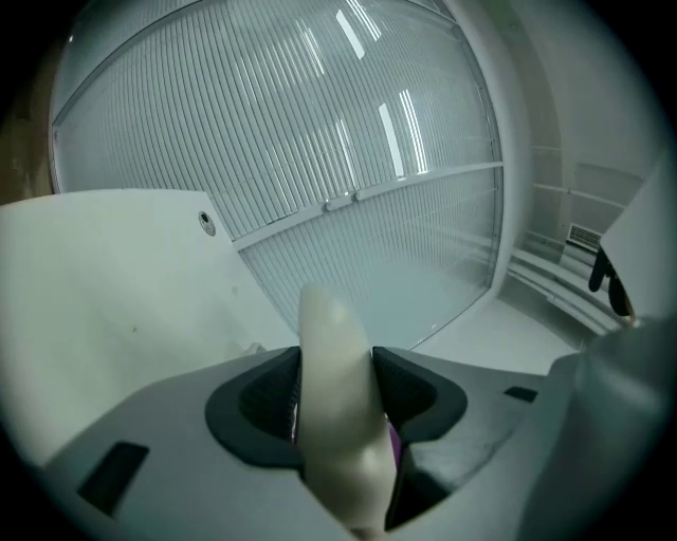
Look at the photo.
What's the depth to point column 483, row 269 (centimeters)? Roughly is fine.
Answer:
107 cm
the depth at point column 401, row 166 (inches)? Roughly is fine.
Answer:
21 in
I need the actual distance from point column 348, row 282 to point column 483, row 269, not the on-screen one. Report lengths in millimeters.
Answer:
1226 mm
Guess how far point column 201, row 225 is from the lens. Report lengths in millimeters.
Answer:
297 mm
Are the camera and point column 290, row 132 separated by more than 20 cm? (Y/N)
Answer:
Y
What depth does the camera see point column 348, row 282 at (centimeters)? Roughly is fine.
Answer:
67 cm
